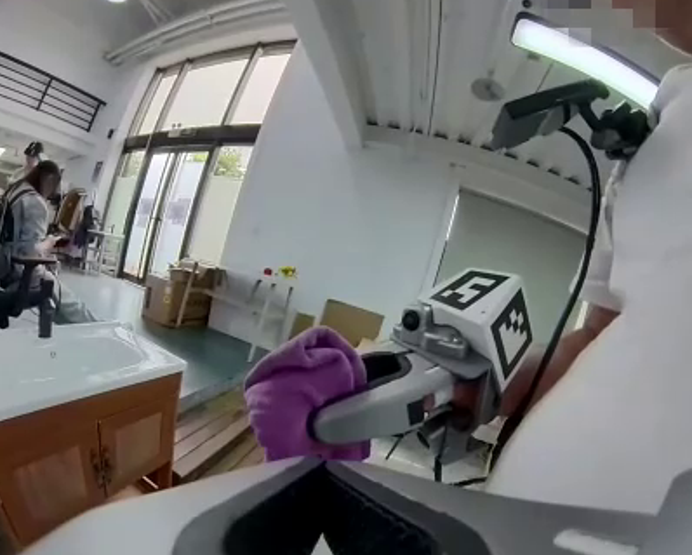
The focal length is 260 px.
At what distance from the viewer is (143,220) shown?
3.989 meters

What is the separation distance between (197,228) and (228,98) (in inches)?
88.49

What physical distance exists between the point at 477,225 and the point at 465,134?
0.950 metres

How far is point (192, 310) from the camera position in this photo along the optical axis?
2.694m

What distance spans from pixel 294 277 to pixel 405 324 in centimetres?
244.0

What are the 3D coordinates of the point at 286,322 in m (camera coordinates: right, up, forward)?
(-0.643, -0.476, 2.737)

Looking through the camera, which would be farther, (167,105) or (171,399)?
(167,105)

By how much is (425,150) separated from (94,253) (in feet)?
19.416

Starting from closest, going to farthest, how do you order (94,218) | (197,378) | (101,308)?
1. (197,378)
2. (101,308)
3. (94,218)

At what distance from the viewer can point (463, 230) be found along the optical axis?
2824 mm

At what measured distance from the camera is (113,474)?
44.3 cm

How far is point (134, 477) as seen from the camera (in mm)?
514

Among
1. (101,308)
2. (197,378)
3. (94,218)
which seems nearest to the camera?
(197,378)

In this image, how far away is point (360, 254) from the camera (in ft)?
9.406

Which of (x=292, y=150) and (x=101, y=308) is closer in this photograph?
(x=101, y=308)

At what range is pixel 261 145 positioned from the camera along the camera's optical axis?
10.567 ft

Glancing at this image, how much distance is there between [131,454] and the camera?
510mm

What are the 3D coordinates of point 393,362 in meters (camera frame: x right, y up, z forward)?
(0.040, -0.068, 0.206)

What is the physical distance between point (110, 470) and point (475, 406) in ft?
2.948

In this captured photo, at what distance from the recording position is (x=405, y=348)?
0.216m

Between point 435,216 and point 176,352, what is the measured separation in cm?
280.2

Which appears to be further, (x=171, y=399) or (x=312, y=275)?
(x=312, y=275)

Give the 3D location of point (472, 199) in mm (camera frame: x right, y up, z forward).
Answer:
(1395, 901, 2854)
